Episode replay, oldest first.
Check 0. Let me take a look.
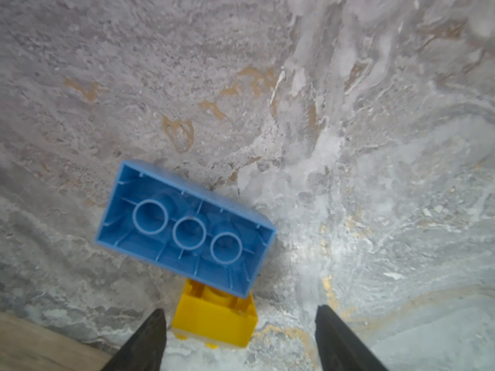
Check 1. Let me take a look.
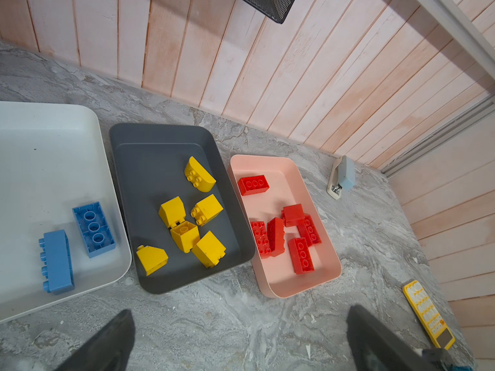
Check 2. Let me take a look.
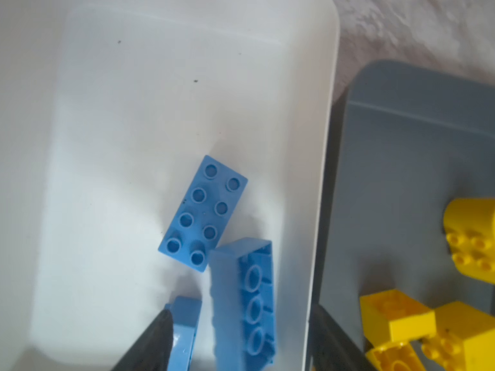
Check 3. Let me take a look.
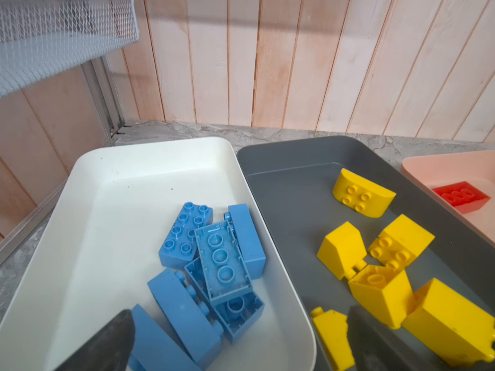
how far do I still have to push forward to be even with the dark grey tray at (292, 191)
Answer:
about 200 millimetres
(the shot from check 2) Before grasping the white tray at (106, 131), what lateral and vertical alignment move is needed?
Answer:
left 92 millimetres and up 58 millimetres
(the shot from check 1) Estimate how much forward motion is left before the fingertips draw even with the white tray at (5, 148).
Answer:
about 245 millimetres
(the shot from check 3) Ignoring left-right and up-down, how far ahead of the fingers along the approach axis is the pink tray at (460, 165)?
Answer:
about 229 millimetres
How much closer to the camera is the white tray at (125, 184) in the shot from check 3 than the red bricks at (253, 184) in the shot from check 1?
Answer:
170 millimetres
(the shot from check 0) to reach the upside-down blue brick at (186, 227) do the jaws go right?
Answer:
no
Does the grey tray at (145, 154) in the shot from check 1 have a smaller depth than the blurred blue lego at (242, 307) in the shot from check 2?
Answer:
no
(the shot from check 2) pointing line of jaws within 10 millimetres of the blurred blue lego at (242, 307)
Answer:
no
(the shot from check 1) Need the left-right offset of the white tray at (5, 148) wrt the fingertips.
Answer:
left 329 millimetres
